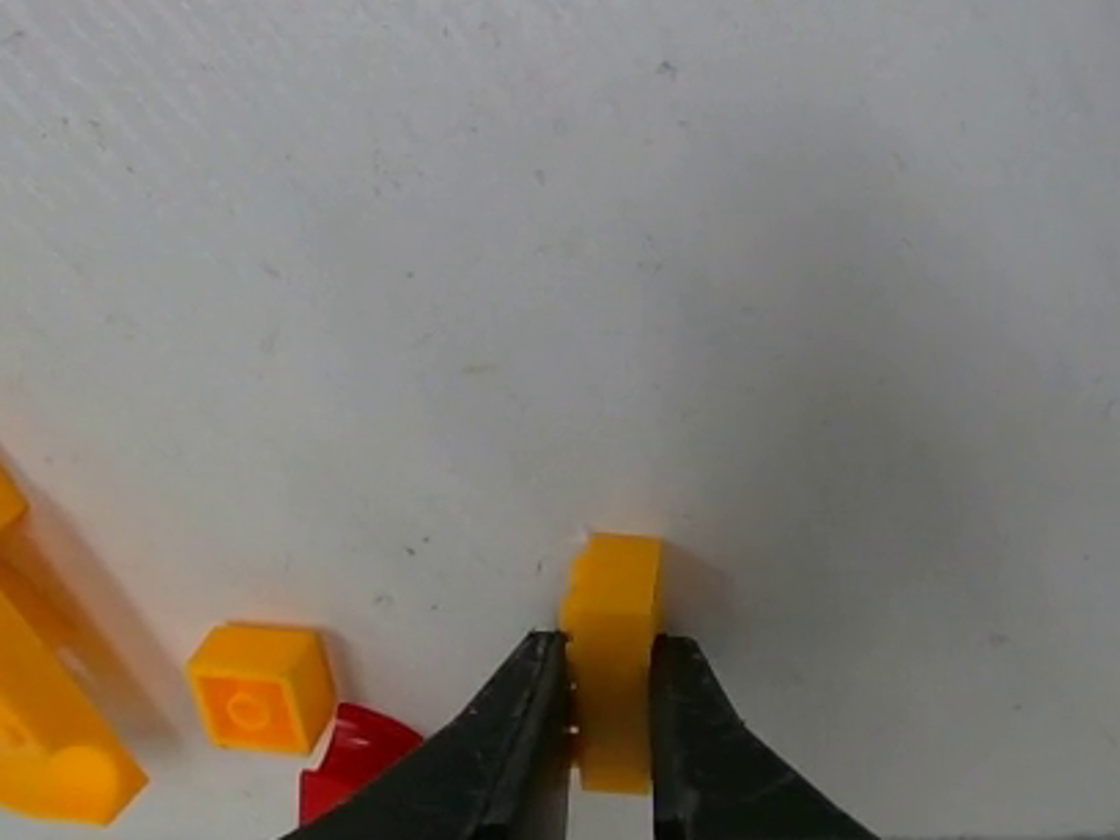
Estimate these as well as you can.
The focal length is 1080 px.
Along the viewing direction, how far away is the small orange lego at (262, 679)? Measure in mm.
From the viewpoint of this photo, the small orange lego at (262, 679) is 150 mm away.

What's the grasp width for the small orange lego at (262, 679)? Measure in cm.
The estimated width of the small orange lego at (262, 679) is 2.0 cm.

